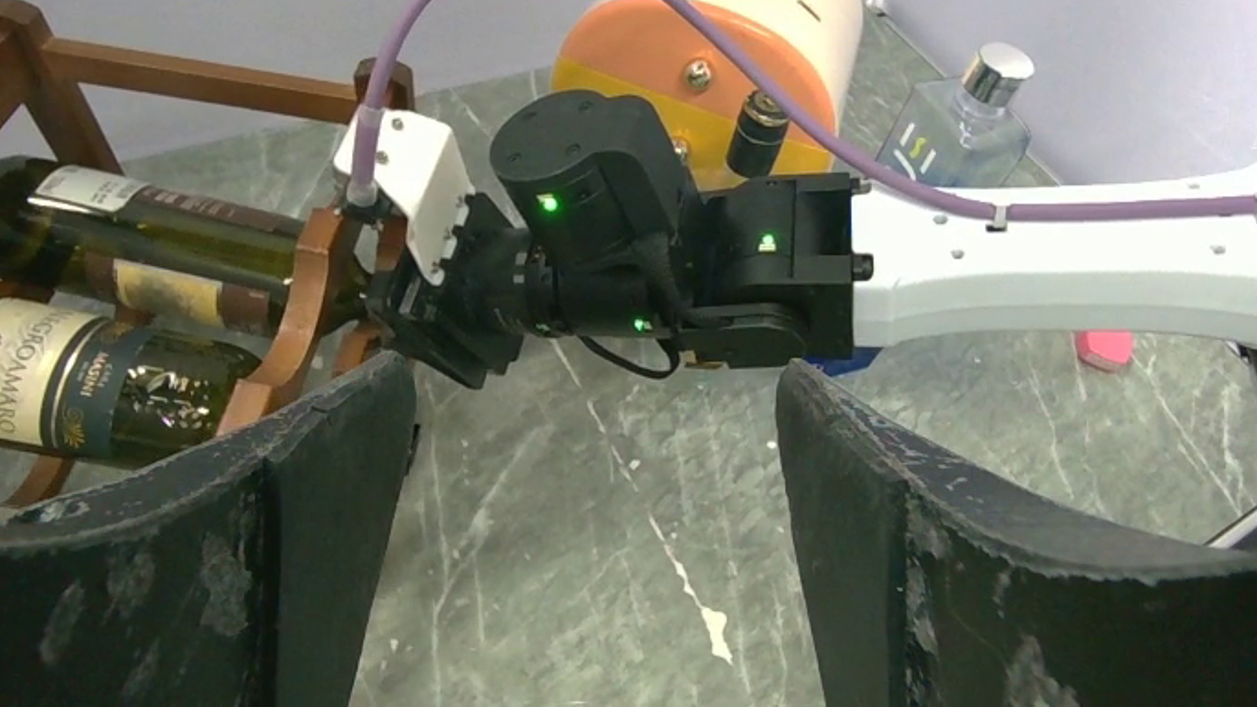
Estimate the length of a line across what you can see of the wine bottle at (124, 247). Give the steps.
Actual size ≈ 7.0 cm
Edge pixels: (111, 302), (140, 182)
Size in pixels = √((140 - 111)² + (302 - 182)²) = 123 px
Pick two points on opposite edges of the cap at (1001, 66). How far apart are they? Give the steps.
Actual size ≈ 3.8 cm
Edge pixels: (976, 96), (1018, 47)
Size in pixels = √((1018 - 976)² + (96 - 47)²) = 65 px
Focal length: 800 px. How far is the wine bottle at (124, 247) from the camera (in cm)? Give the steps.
Depth = focal length · actual size / size in pixels = 800 · 7.0 / 123 = 45.5 cm
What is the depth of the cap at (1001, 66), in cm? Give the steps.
Depth = focal length · actual size / size in pixels = 800 · 3.8 / 65 = 46.8 cm
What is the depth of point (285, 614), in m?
0.093
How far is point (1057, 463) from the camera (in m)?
0.656
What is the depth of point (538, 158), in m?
0.321
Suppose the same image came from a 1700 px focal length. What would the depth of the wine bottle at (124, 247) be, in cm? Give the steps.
Depth = focal length · actual size / size in pixels = 1700 · 7.0 / 123 = 96.7 cm
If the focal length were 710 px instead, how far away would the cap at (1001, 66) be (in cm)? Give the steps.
Depth = focal length · actual size / size in pixels = 710 · 3.8 / 65 = 41.5 cm
